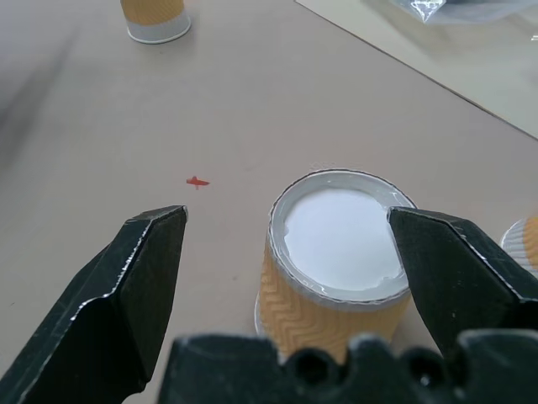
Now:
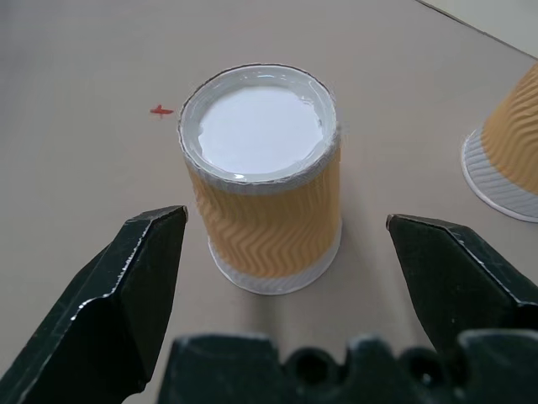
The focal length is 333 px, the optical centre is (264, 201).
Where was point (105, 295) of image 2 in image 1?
on the gripper
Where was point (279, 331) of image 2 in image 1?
out of view
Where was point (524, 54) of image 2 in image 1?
out of view
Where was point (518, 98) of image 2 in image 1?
out of view
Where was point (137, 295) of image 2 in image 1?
on the gripper
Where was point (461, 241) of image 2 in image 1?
on the gripper
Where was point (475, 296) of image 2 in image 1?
on the gripper
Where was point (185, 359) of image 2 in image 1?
on the gripper
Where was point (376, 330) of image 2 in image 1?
out of view
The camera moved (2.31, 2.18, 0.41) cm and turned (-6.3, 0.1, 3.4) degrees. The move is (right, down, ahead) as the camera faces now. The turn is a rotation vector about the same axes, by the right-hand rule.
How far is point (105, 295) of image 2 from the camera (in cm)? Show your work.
Match in image 1: it moves with the camera, so can't triangulate
Depth by eye ≈ 5.7 cm
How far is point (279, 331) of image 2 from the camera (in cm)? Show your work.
Match in image 1: out of view, so can't triangulate
Depth by eye ≈ 15.1 cm
